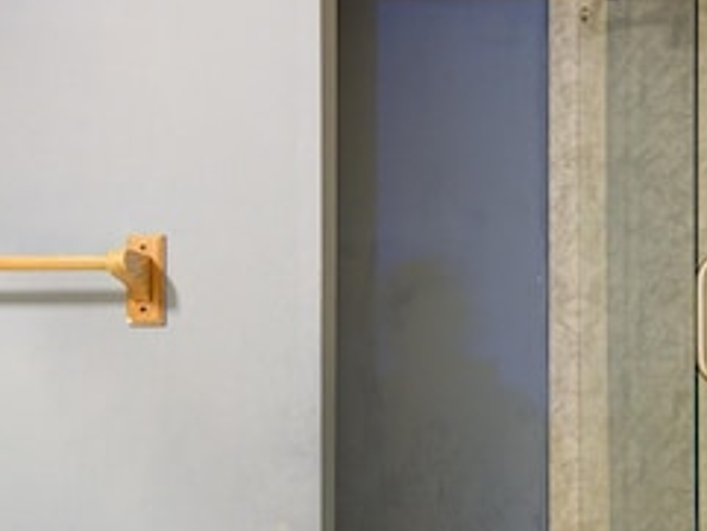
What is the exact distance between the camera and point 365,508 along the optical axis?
1868 mm

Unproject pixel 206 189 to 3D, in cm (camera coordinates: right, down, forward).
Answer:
(-20, -10, 116)

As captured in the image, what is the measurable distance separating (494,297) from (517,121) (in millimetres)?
481

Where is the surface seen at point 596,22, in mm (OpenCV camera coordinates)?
(638, -613, 1841)

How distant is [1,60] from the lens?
123 cm

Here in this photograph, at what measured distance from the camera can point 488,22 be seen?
6.59 feet

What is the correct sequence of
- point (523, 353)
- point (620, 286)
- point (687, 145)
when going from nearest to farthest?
point (687, 145) < point (620, 286) < point (523, 353)

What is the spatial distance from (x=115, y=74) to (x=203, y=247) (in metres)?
0.29

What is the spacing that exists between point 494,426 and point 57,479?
3.59 feet

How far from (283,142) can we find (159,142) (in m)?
0.18

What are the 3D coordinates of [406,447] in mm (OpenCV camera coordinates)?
(154, 494, 1882)

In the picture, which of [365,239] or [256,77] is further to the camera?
[365,239]

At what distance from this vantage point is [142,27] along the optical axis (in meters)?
1.21

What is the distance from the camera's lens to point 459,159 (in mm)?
1965

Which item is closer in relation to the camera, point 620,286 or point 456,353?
point 620,286

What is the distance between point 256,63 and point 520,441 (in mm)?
1173

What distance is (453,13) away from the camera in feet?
6.64

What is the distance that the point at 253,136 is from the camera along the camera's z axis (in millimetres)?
1157

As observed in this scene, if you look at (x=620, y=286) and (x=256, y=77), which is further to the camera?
(x=620, y=286)

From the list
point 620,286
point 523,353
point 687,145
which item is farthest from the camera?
point 523,353

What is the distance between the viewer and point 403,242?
195 centimetres

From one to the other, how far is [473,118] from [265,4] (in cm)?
92

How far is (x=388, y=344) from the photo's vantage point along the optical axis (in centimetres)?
193
